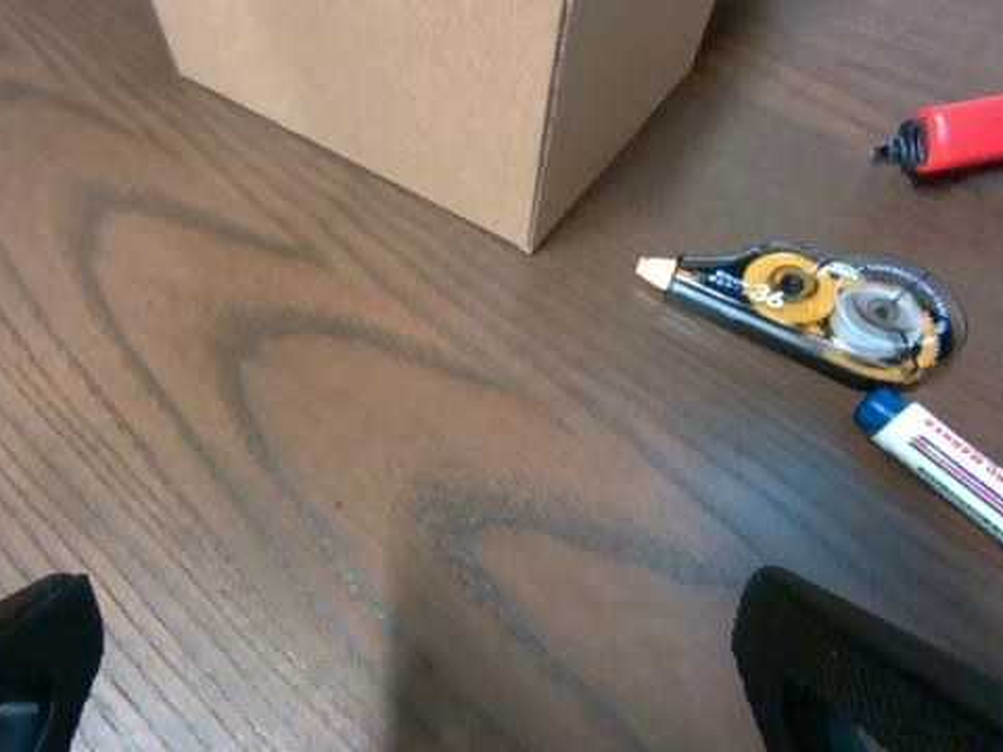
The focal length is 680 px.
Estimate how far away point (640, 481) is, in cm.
20.1
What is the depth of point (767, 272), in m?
0.22
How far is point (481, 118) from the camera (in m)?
0.21
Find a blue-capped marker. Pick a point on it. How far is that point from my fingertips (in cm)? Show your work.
Where the fingertips would meet: pixel (408, 622), depth ≈ 9.5 cm
Blue-capped marker: pixel (997, 502), depth ≈ 18.0 cm
Ahead = object depth - fingertip depth = 18.0 - 9.5 = 8.5 cm
Right of the fingertips ≈ 15.8 cm
Down from the fingertips ≈ 0.0 cm
Distance = sqrt(ahead^2 + right^2 + down^2) = sqrt(8.5^2 + 15.8^2 + 0.0^2) = 17.9 cm
